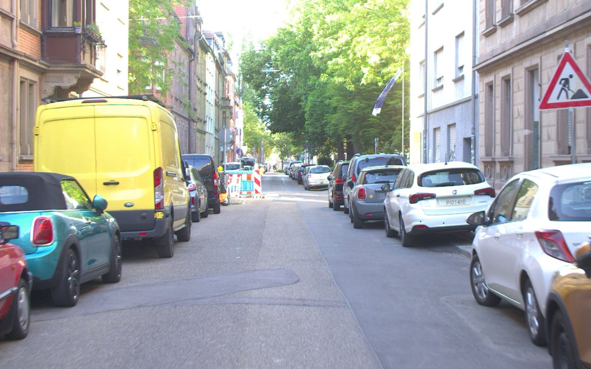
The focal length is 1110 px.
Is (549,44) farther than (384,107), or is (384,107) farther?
(384,107)

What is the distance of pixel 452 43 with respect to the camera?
124ft

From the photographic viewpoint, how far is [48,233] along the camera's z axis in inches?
441

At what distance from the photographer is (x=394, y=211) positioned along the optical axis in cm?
2341

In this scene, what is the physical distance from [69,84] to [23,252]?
69.3ft

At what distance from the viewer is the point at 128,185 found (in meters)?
16.5

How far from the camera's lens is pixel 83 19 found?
98.1 feet

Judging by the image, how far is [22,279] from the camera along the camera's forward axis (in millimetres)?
9212

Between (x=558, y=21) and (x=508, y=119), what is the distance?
5.49 meters

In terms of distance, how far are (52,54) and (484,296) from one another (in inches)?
798

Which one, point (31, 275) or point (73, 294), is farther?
point (73, 294)

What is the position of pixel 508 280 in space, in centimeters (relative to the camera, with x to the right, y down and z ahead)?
(209, 94, 1085)

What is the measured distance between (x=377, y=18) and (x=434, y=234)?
3256 centimetres

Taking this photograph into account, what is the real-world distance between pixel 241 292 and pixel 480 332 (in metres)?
3.34

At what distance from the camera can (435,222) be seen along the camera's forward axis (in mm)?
19556

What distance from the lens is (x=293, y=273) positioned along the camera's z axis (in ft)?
49.1

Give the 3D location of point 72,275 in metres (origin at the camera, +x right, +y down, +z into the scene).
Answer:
(-2.26, 0.92, 11.24)

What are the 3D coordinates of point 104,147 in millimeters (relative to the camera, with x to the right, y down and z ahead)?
(-2862, -547, 16585)

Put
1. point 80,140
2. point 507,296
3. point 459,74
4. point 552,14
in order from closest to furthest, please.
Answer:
point 507,296
point 80,140
point 552,14
point 459,74

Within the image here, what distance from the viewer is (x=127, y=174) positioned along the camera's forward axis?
16.6 m

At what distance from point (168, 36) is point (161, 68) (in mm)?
4675

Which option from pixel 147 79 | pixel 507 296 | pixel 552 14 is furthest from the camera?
pixel 147 79

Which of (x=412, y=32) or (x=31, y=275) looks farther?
(x=412, y=32)
